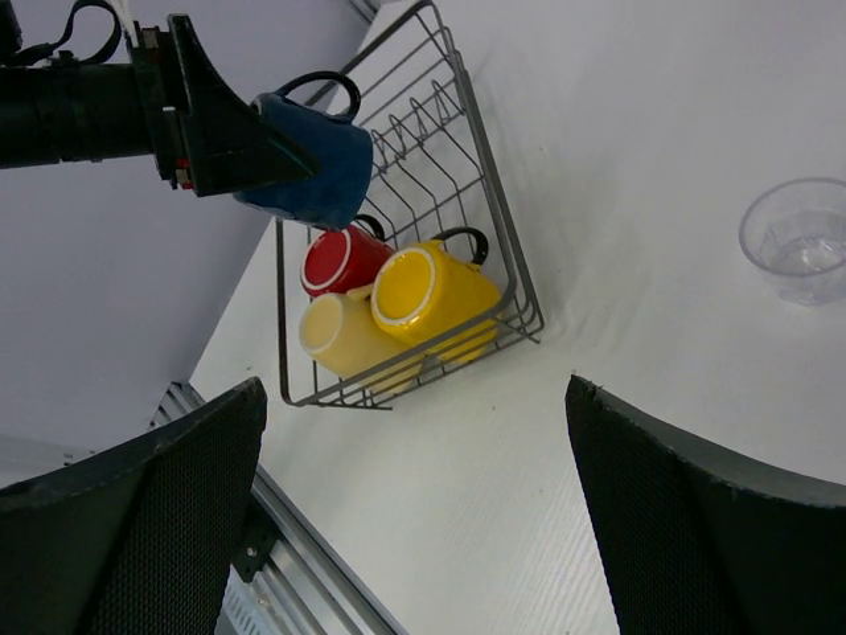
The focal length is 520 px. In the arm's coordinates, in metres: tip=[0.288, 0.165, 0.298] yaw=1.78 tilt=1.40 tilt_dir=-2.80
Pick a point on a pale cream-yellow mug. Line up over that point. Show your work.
Pale cream-yellow mug: at (346, 341)
Where the gripper would land: (674, 504)
Offset right in the image ~ -0.204 m
Offset up in the image ~ 0.140 m
Image right, in the arm's axes = (cos(yaw), sin(yaw)) = (cos(1.78), sin(1.78)) = (-0.208, 0.978)
Image up, in the arm's axes = (-sin(yaw), cos(yaw)) = (-0.978, -0.208)
Move = offset right * image right + offset up * image up = -0.204 * (-0.208, 0.978) + 0.140 * (-0.978, -0.208) = (-0.094, -0.229) m
New position = tip + move = (0.288, 0.165) + (-0.094, -0.229) = (0.194, -0.064) m
Distance to move = sqrt((-0.094)**2 + (-0.229)**2) = 0.248 m
Lined up to begin with (within 0.02 m)? 0.248 >= 0.02, so no
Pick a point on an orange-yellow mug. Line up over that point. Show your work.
Orange-yellow mug: at (430, 298)
Where the gripper would land: (674, 504)
Offset right in the image ~ -0.120 m
Offset up in the image ~ 0.154 m
Image right, in the arm's axes = (cos(yaw), sin(yaw)) = (cos(1.78), sin(1.78)) = (-0.208, 0.978)
Image up, in the arm's axes = (-sin(yaw), cos(yaw)) = (-0.978, -0.208)
Move = offset right * image right + offset up * image up = -0.120 * (-0.208, 0.978) + 0.154 * (-0.978, -0.208) = (-0.126, -0.149) m
New position = tip + move = (0.288, 0.165) + (-0.126, -0.149) = (0.162, 0.016) m
Distance to move = sqrt((-0.126)**2 + (-0.149)**2) = 0.195 m
Lined up to begin with (within 0.02 m)? 0.195 >= 0.02, so no
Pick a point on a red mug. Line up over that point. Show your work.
Red mug: at (341, 259)
Where the gripper would land: (674, 504)
Offset right in the image ~ -0.222 m
Offset up in the image ~ 0.233 m
Image right, in the arm's axes = (cos(yaw), sin(yaw)) = (cos(1.78), sin(1.78)) = (-0.208, 0.978)
Image up, in the arm's axes = (-sin(yaw), cos(yaw)) = (-0.978, -0.208)
Move = offset right * image right + offset up * image up = -0.222 * (-0.208, 0.978) + 0.233 * (-0.978, -0.208) = (-0.182, -0.266) m
New position = tip + move = (0.288, 0.165) + (-0.182, -0.266) = (0.106, -0.101) m
Distance to move = sqrt((-0.182)**2 + (-0.266)**2) = 0.322 m
Lined up to begin with (within 0.02 m)? 0.322 >= 0.02, so no
